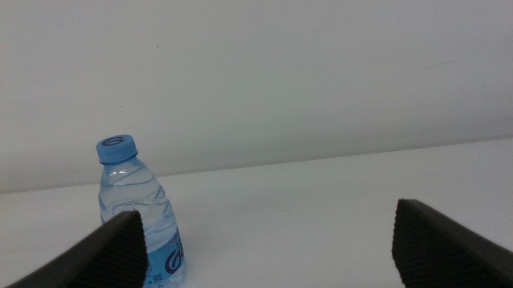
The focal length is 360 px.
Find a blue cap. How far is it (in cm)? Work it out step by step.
Location: (116, 149)
Endpoints: (97, 154), (134, 144)
Size in the image = sqrt((134 - 97)**2 + (154 - 144)**2) = 38 px
True size ~ 3.3 cm
Depth = focal length * true size / size in the image = 360 * 3.3 / 38 = 31.3 cm
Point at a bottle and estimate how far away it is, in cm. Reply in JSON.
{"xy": [131, 188], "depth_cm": 32.5}
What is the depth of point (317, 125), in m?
0.653
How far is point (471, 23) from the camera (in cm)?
58.9
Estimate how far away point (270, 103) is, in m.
0.633
